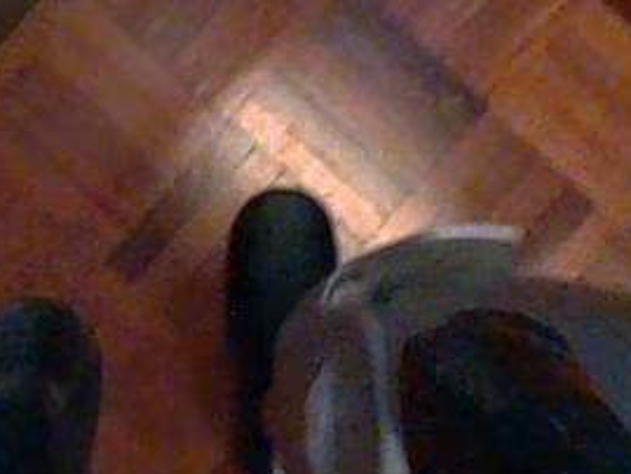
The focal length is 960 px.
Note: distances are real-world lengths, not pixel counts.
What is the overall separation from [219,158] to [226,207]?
32 mm

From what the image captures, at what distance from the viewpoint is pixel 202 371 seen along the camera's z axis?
61.2 centimetres

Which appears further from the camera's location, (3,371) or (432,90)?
(432,90)

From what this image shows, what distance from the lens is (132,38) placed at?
605 mm

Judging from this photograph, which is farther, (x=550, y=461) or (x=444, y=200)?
(x=444, y=200)

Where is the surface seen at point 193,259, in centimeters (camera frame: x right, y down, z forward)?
(-7.9, 1.5, 61.2)

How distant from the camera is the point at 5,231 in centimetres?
58.9

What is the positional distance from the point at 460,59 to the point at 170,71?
0.19 m

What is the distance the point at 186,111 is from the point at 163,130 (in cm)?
1.9

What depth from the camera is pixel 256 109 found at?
24.40 inches

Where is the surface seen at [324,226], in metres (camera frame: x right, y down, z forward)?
(0.004, -0.006, 0.612)

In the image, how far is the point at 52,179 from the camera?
0.59 metres

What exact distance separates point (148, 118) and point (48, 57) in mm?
74

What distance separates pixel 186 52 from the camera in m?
0.61

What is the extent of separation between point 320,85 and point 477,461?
55.5cm

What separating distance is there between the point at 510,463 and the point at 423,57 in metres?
0.58

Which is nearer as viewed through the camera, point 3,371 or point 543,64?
point 3,371

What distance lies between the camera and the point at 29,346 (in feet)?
0.28

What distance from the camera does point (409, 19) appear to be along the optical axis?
636mm

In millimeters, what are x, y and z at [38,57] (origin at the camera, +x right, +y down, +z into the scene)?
(-175, -113, 594)

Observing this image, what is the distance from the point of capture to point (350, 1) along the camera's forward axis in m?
0.63
